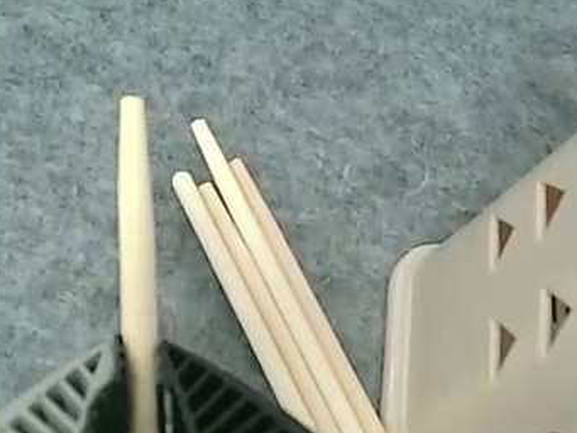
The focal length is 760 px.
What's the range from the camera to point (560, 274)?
~144 millimeters

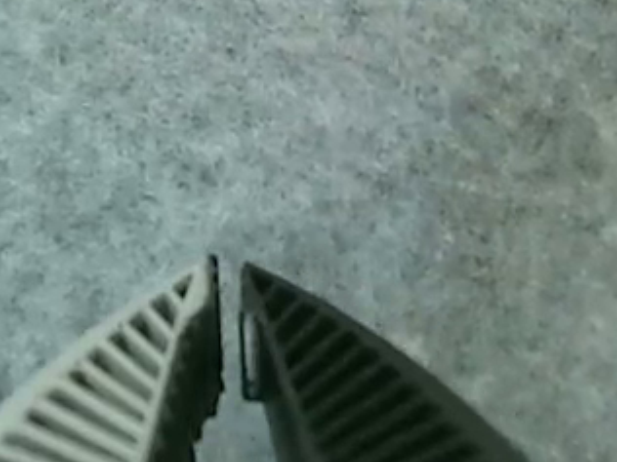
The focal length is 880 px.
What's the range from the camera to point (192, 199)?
~156 millimeters

